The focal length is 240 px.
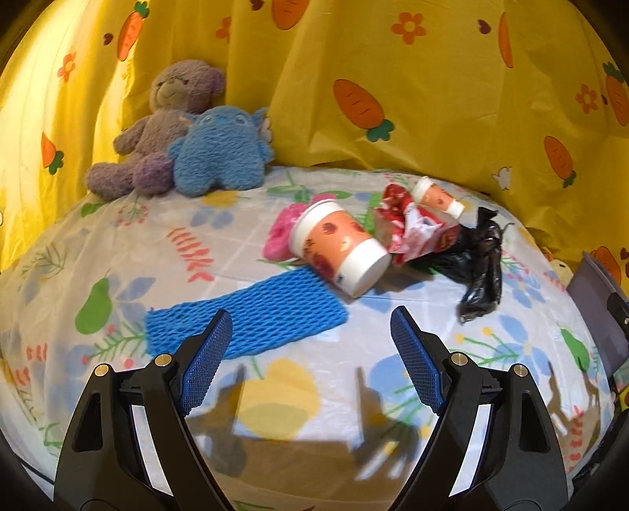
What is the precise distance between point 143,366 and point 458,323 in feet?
0.952

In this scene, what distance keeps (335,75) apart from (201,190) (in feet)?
1.125

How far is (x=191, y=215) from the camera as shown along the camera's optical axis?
0.328m

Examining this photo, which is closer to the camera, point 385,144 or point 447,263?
point 447,263

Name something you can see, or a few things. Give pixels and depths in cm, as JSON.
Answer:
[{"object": "purple teddy bear", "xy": [157, 130], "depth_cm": 40.5}, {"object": "large orange paper cup", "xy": [337, 251], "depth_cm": 20.8}, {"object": "pink wrapper", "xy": [281, 232], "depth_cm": 25.1}, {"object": "blue plush toy", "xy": [220, 153], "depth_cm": 36.6}, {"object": "yellow carrot curtain", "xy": [393, 79], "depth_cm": 37.9}, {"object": "black plastic bag", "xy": [479, 267], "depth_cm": 21.5}]

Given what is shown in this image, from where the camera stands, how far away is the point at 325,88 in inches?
15.23

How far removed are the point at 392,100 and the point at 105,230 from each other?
58.7 cm

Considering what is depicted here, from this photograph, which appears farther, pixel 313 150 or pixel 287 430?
pixel 313 150

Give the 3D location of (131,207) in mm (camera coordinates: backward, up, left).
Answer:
(-322, 74, 311)

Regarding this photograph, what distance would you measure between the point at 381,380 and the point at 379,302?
0.273 feet

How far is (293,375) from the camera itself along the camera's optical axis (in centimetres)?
15.9

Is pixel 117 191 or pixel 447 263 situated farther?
pixel 117 191

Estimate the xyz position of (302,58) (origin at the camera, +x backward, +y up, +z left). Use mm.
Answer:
(-308, 324, 15)

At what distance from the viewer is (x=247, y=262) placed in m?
0.258

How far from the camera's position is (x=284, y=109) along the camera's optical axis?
15.00 inches

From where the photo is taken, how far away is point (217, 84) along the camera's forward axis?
1.420ft

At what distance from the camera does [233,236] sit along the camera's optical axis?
0.294 meters

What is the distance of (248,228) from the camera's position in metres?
0.310
